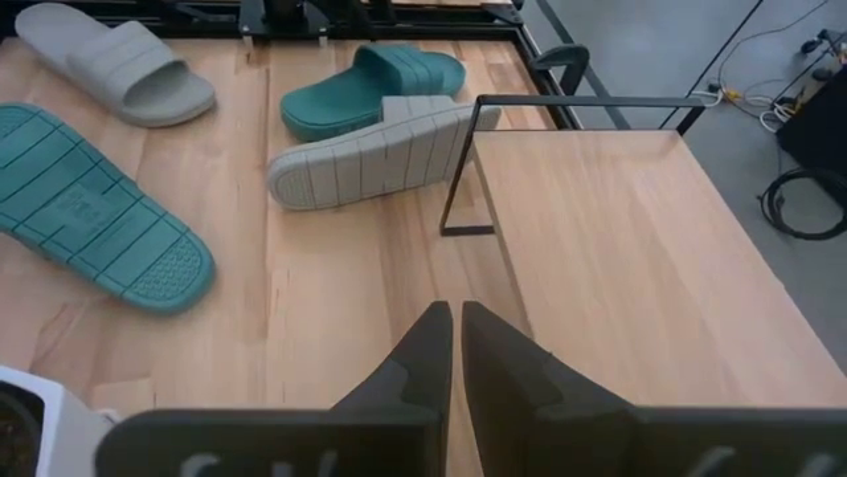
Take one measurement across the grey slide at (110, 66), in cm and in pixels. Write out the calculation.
Real size ≈ 10.5 cm
Edges: (90, 95), (140, 25)
Size in pixels = √((140 − 90)² + (95 − 25)²) = 86 px
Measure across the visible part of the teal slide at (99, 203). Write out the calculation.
Real size ≈ 9.2 cm
Edges: (65, 263), (119, 171)
Size in pixels = √((119 − 65)² + (263 − 171)²) = 107 px
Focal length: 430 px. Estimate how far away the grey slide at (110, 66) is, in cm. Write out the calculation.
Depth = focal length × real size ÷ size in pixels = 430 × 10.5 ÷ 86 = 52.5 cm
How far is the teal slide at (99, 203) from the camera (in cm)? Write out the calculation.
Depth = focal length × real size ÷ size in pixels = 430 × 9.2 ÷ 107 = 37.0 cm
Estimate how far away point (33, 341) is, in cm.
36.0
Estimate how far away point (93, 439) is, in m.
0.23
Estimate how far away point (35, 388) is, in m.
0.21
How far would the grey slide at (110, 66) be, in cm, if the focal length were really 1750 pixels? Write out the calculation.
Depth = focal length × real size ÷ size in pixels = 1750 × 10.5 ÷ 86 = 213.7 cm
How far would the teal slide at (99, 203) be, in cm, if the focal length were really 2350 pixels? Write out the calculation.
Depth = focal length × real size ÷ size in pixels = 2350 × 9.2 ÷ 107 = 202.1 cm
